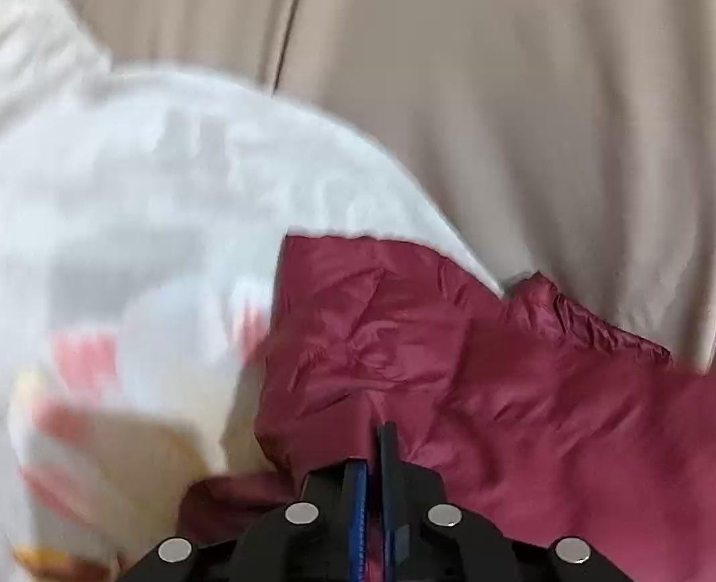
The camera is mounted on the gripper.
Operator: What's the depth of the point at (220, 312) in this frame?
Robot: 211 mm
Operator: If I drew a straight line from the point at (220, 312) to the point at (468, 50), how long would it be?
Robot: 248 mm
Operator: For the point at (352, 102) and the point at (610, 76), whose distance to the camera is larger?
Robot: the point at (352, 102)
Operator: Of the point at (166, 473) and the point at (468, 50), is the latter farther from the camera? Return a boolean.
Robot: true
